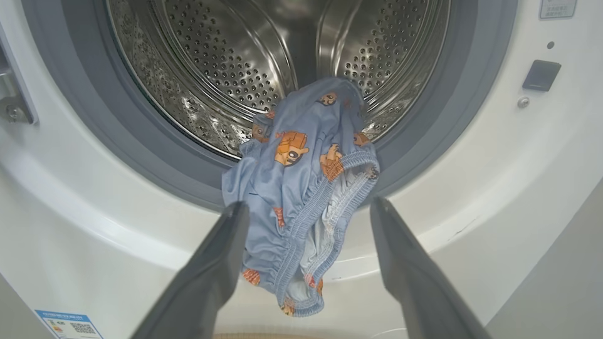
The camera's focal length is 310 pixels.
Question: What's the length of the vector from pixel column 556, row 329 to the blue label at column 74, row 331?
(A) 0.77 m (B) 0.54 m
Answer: (A)

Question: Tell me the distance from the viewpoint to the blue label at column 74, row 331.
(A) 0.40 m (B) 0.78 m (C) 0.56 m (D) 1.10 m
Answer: (A)

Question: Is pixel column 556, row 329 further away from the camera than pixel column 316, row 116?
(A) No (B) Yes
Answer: (B)

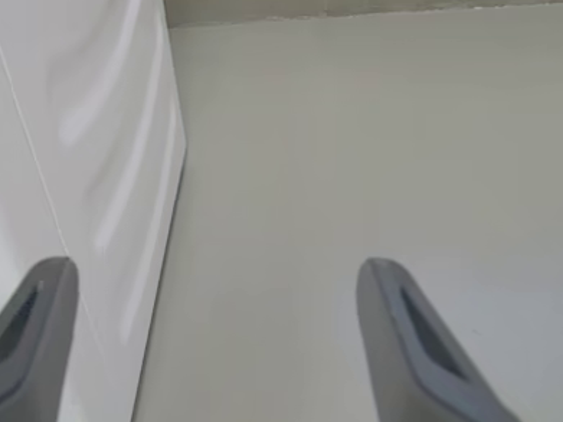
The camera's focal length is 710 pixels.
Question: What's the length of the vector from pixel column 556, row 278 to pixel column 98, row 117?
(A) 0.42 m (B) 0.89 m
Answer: (A)

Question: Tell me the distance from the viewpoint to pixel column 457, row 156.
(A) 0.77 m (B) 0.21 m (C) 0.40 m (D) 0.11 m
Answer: (A)

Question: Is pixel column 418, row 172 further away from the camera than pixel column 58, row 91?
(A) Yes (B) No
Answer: (A)

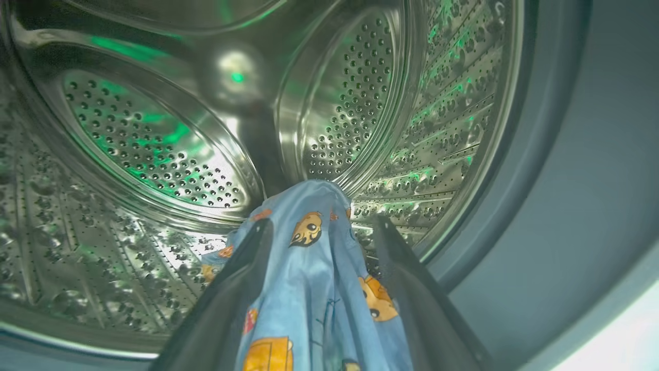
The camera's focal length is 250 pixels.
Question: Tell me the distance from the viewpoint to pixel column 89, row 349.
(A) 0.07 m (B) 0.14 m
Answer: (B)

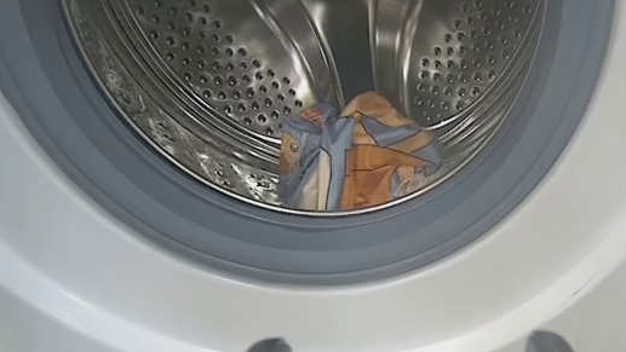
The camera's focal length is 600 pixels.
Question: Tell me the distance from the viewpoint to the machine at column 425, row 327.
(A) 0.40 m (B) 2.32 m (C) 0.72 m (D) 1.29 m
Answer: (A)

